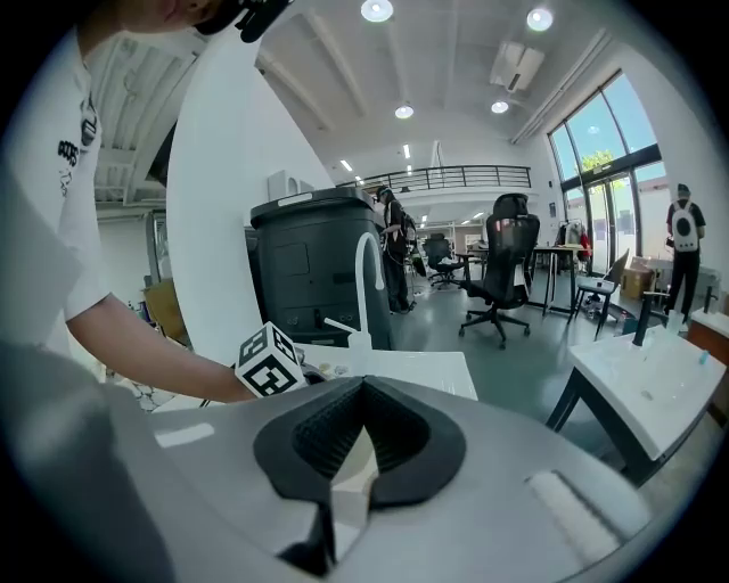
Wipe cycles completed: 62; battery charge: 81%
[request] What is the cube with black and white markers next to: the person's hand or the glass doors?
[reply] The person's hand
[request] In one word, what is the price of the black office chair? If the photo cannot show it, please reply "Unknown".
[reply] Unknown
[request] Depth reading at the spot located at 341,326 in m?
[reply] 0.38 m
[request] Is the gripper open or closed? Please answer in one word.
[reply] Open
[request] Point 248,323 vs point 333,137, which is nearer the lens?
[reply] Point 248,323
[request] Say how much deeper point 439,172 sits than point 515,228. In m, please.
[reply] 3.58 m
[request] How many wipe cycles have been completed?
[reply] 62 wipe cycles
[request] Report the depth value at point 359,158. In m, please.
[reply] 4.66 m
